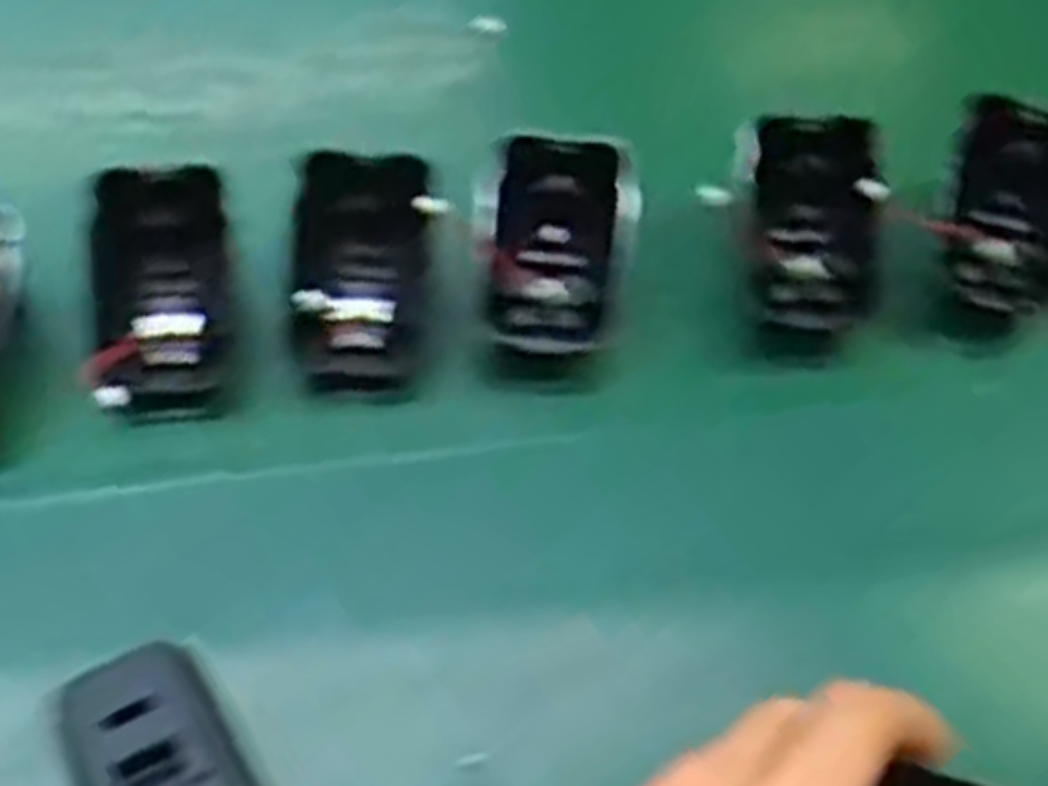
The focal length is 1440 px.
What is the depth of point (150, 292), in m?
0.434
